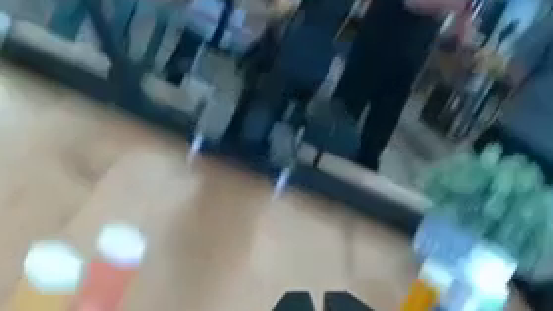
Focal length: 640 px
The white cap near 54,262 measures 2.6cm across.
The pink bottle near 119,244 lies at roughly 35.0cm from the camera.
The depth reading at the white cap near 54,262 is 30.2cm.
